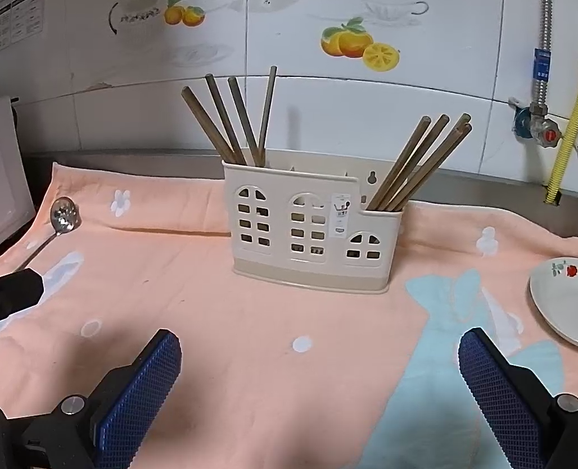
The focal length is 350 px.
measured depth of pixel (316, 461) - 0.22 meters.
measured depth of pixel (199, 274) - 0.42 meters.
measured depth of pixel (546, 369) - 0.27 meters.
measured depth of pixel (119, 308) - 0.36 meters.
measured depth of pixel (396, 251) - 0.46 meters.
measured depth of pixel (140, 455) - 0.22 meters.
